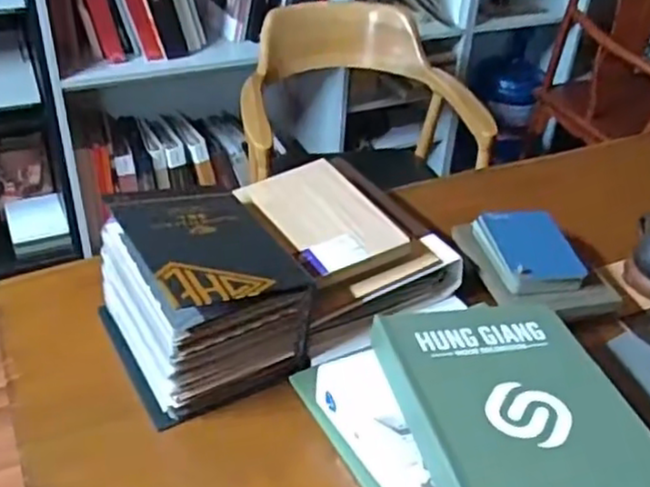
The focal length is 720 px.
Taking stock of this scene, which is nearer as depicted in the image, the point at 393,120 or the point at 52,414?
the point at 52,414

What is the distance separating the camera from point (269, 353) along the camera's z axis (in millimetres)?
809

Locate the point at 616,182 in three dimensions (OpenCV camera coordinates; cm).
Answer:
(54.8, -11.5, 134.8)

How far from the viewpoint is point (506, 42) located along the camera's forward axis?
2.338m

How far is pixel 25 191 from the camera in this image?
200.3 cm

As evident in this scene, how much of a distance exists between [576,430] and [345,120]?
5.062 ft

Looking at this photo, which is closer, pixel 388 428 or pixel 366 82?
pixel 388 428

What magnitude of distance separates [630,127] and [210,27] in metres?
1.267

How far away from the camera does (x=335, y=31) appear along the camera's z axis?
171.8 centimetres

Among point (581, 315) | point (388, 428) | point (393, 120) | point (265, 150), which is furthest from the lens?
point (393, 120)

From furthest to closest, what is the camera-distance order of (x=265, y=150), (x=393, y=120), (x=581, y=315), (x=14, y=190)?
(x=393, y=120)
(x=14, y=190)
(x=265, y=150)
(x=581, y=315)

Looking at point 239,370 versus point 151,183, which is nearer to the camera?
point 239,370

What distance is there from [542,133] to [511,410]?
1.838 metres

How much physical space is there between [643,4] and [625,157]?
0.979 meters

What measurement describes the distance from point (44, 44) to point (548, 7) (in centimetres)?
149.8

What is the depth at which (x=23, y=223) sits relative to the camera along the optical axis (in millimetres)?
1995

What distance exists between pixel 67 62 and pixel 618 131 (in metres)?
1.573

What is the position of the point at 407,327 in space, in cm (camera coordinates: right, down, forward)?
(8.9, 9.1, 77.6)

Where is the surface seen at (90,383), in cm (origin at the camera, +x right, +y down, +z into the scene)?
(-26.4, 15.8, 80.5)

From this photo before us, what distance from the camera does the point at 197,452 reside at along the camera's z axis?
2.478ft

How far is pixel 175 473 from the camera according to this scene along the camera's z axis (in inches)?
28.73

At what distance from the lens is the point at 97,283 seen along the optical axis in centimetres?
89.2

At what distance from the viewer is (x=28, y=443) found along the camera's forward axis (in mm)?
736
